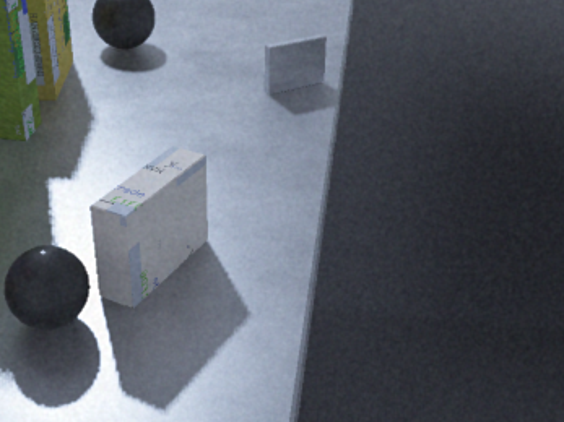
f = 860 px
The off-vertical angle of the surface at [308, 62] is 0°.
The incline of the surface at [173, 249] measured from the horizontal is 90°.
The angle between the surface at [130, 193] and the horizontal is 0°.
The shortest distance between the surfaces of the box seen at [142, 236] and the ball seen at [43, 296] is 0.8 cm.
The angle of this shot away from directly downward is 58°.
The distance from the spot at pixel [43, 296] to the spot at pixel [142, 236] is 5.9 cm.
